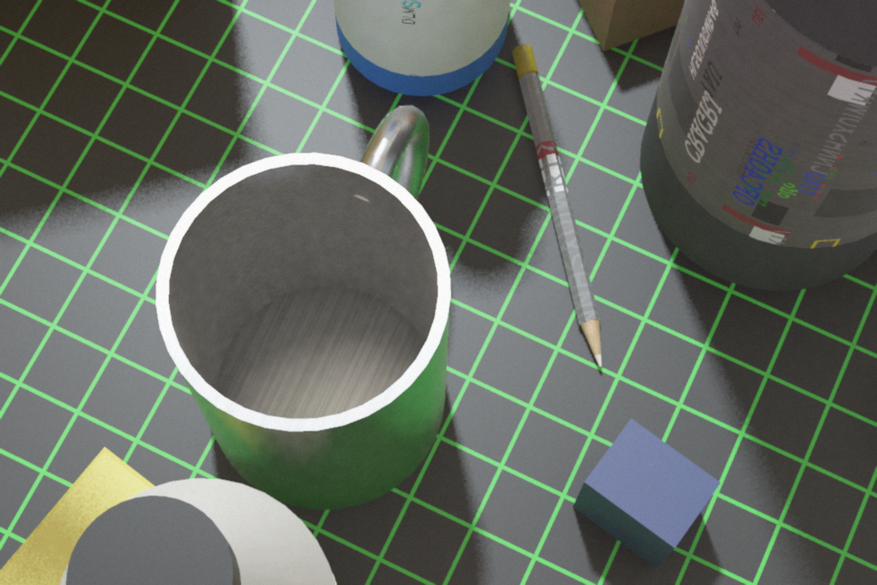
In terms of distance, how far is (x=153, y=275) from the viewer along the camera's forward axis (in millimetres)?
505

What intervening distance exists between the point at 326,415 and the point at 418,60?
118mm

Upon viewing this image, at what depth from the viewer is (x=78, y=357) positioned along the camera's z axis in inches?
19.53

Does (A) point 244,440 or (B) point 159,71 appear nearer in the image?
(A) point 244,440

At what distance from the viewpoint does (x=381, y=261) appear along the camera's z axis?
46.4cm

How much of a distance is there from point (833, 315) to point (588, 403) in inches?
3.37

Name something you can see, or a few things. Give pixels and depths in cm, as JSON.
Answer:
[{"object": "mug", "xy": [315, 317], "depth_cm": 49.7}, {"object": "pencil", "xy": [558, 196], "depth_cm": 50.8}]

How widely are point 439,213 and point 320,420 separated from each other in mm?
143

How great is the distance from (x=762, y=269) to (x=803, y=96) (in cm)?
11.4

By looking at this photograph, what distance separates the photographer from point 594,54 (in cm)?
53.3

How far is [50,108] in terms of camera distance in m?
0.524

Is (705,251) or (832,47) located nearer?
(832,47)

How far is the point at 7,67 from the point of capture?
52.9 cm

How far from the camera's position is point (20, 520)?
0.479 metres

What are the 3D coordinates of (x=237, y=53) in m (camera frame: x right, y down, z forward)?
(-0.069, -0.082, 0.532)

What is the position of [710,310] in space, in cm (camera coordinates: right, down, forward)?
(8.8, 0.6, 50.3)

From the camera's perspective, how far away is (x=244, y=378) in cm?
49.0

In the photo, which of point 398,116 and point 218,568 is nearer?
point 218,568
